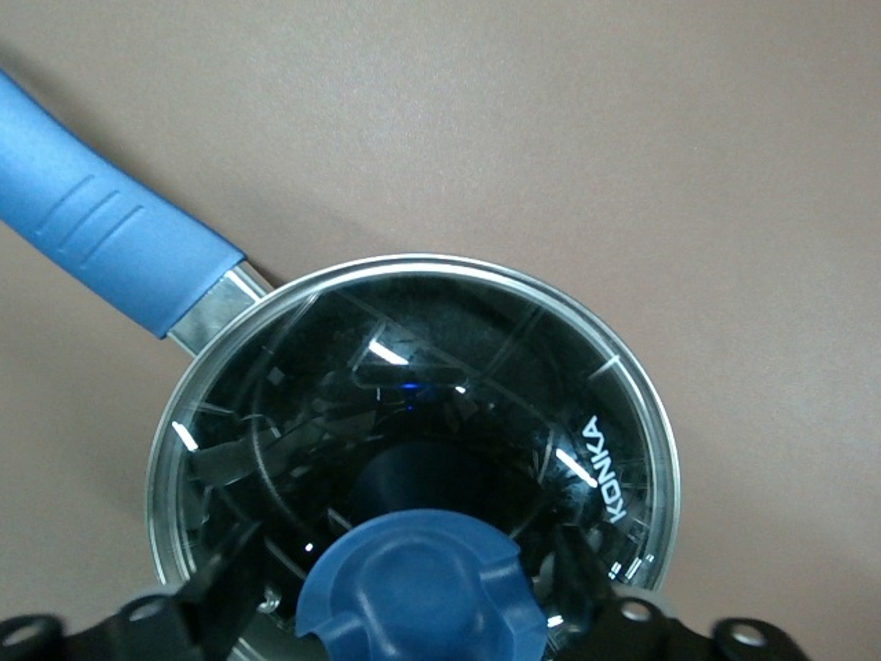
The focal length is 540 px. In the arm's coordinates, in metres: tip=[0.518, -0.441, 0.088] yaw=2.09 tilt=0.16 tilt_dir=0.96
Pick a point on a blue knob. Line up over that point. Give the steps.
Blue knob: pixel (423, 584)
Spot straight below the gripper: (411, 538)
Offset right in the image ~ 0.003 m
Offset up in the image ~ 0.011 m, after correcting for the viewing angle (in raw pixels, the point is below the landing spot)
Image right, in the arm's axes = (cos(yaw), sin(yaw)) = (cos(2.09), sin(2.09)) = (-0.496, 0.868)
Image up, in the arm's axes = (-sin(yaw), cos(yaw)) = (-0.868, -0.496)
Move = offset right * image right + offset up * image up = 0.003 * (-0.496, 0.868) + 0.011 * (-0.868, -0.496) = (-0.011, -0.003) m
New position = tip + move = (0.518, -0.441) + (-0.011, -0.003) = (0.507, -0.444) m
Length of the move = sqrt((-0.011)**2 + (-0.003)**2) = 0.011 m
Lined up already (within 0.02 m)? 0.011 < 0.02, so yes
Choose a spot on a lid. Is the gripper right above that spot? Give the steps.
Lid: pixel (393, 384)
Spot straight below the gripper: (411, 538)
Offset right in the image ~ -0.004 m
Offset up in the image ~ 0.043 m
Image right, in the arm's axes = (cos(yaw), sin(yaw)) = (cos(2.09), sin(2.09)) = (-0.496, 0.868)
Image up, in the arm's axes = (-sin(yaw), cos(yaw)) = (-0.868, -0.496)
Move = offset right * image right + offset up * image up = -0.004 * (-0.496, 0.868) + 0.043 * (-0.868, -0.496) = (-0.035, -0.025) m
New position = tip + move = (0.518, -0.441) + (-0.035, -0.025) = (0.483, -0.466) m
Length of the move = sqrt((-0.035)**2 + (-0.025)**2) = 0.043 m
Lined up (within 0.02 m)? 0.043 >= 0.02, so no
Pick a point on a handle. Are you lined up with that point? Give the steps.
Handle: pixel (145, 255)
Spot straight below the gripper: (411, 538)
Offset right in the image ~ -0.076 m
Offset up in the image ~ 0.087 m
Image right, in the arm's axes = (cos(yaw), sin(yaw)) = (cos(2.09), sin(2.09)) = (-0.496, 0.868)
Image up, in the arm's axes = (-sin(yaw), cos(yaw)) = (-0.868, -0.496)
Move = offset right * image right + offset up * image up = -0.076 * (-0.496, 0.868) + 0.087 * (-0.868, -0.496) = (-0.038, -0.109) m
New position = tip + move = (0.518, -0.441) + (-0.038, -0.109) = (0.480, -0.550) m
Length of the move = sqrt((-0.038)**2 + (-0.109)**2) = 0.115 m
Lined up (within 0.02 m)? 0.115 >= 0.02, so no
